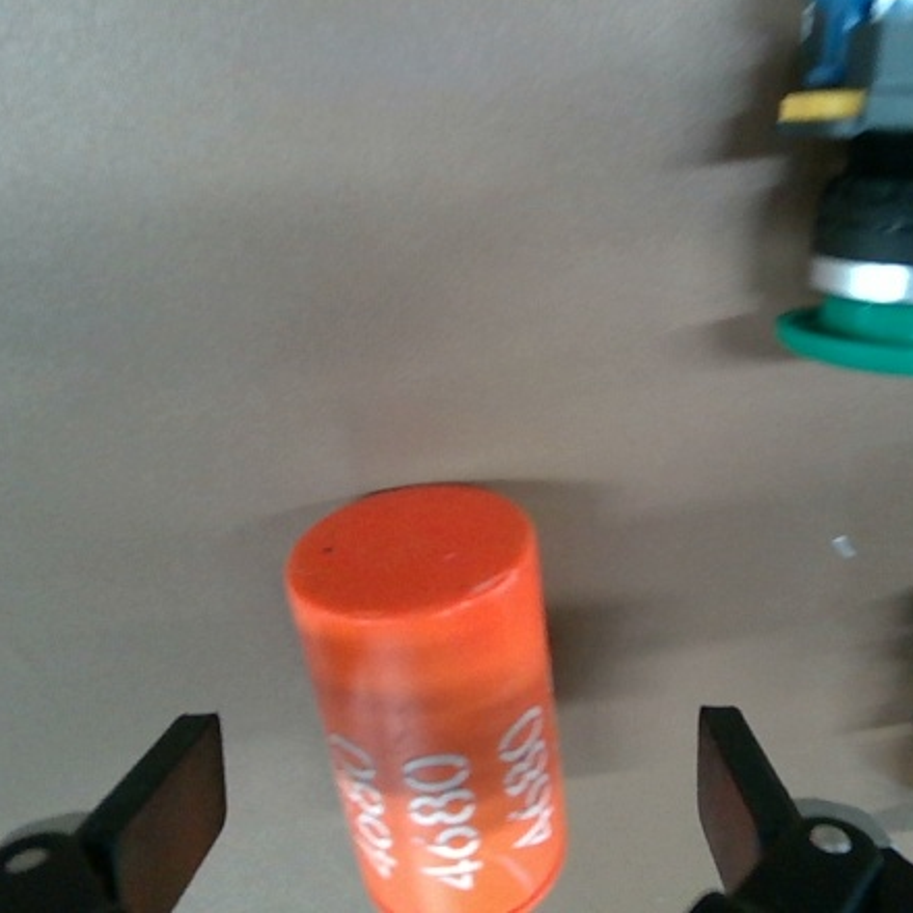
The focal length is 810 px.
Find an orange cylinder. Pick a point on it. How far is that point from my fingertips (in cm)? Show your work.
Where the fingertips would meet: pixel (466, 728), depth ≈ 16.4 cm
Orange cylinder: pixel (416, 586), depth ≈ 13.8 cm
Ahead = object depth - fingertip depth = 13.8 - 16.4 = -2.6 cm
Right of the fingertips ≈ -0.7 cm
Down from the fingertips ≈ -3.4 cm
Straight-line distance = sqrt(ahead^2 + right^2 + down^2) = sqrt((-2.6)^2 + (-0.7)^2 + (-3.4)^2) = 4.3 cm
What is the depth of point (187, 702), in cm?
18.5
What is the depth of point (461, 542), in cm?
14.7
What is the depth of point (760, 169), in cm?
14.6
